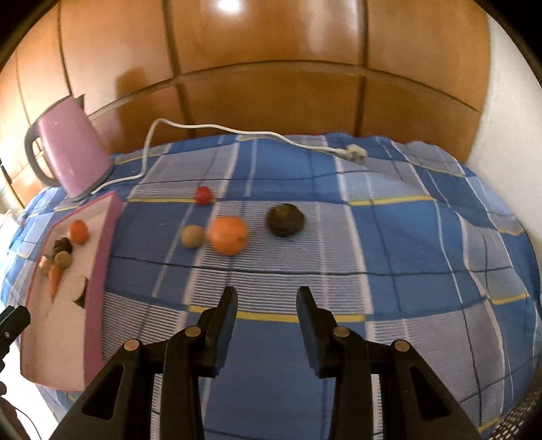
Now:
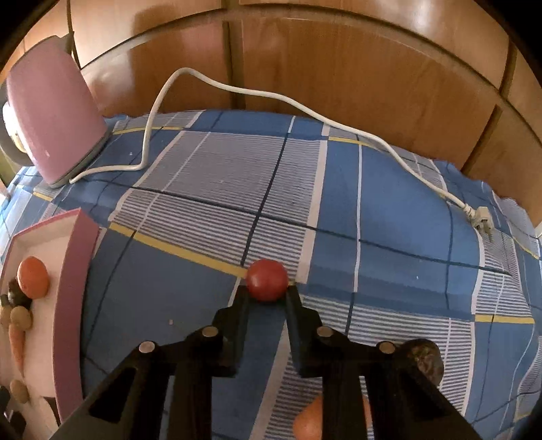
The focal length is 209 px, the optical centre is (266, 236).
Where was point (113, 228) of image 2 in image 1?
[132, 201]
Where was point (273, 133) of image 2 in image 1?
[211, 146]
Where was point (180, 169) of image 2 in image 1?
[163, 172]
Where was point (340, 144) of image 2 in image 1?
[245, 142]
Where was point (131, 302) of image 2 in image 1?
[143, 223]
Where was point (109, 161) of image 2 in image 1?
[119, 176]
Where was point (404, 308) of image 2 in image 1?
[278, 200]
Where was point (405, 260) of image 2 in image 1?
[280, 181]
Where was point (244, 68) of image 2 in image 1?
[192, 112]
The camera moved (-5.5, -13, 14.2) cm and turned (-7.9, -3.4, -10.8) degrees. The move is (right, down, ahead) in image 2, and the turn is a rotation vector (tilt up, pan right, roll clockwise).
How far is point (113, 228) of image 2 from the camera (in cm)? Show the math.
Same point in image 1: (132, 201)
Lens distortion: too large to triangulate
Depth ≈ 14.6 cm
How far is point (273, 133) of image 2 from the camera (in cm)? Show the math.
Same point in image 1: (211, 146)
Lens distortion: too large to triangulate
Depth ≈ 20.9 cm
